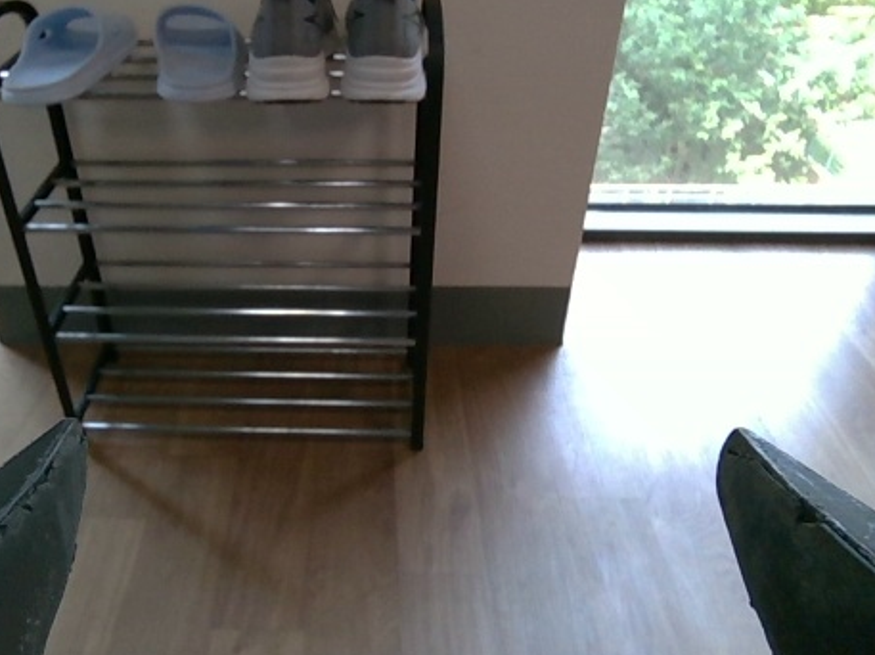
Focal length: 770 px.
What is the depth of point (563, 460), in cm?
103.1
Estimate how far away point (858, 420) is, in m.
1.098
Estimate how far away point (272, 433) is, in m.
1.060
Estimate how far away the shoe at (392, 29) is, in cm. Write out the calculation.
Real size ≈ 7.6 cm
Endpoints: (347, 29), (424, 29)
Apparent size = 424 − 347 = 77 px
Depth = focal length × real size ÷ apparent size = 770 × 7.6 ÷ 77 = 76.0 cm
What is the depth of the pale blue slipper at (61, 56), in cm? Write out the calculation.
Real size ≈ 10.6 cm
Endpoints: (20, 56), (127, 56)
Apparent size = 127 − 20 = 107 px
Depth = focal length × real size ÷ apparent size = 770 × 10.6 ÷ 107 = 76.3 cm
